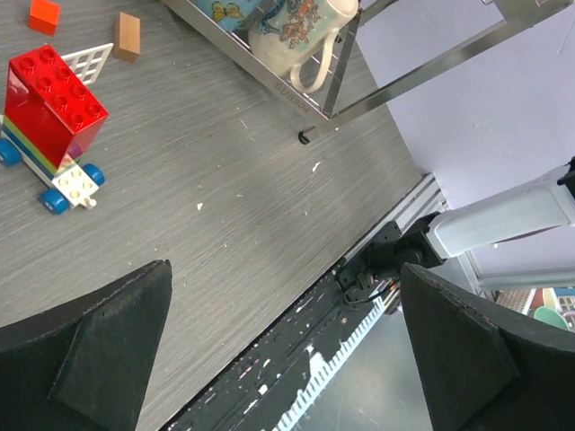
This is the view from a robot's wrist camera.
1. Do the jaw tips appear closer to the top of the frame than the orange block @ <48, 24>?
No.
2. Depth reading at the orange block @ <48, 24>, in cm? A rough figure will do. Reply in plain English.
The distance from the camera to the orange block @ <48, 24> comes out to 42 centimetres.
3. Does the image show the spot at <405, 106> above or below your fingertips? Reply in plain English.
In the image, the spot at <405, 106> is above the fingertips.
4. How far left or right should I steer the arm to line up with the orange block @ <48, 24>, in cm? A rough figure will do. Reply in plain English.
The off-center distance of the orange block @ <48, 24> from the gripper centerline is 26 centimetres left.
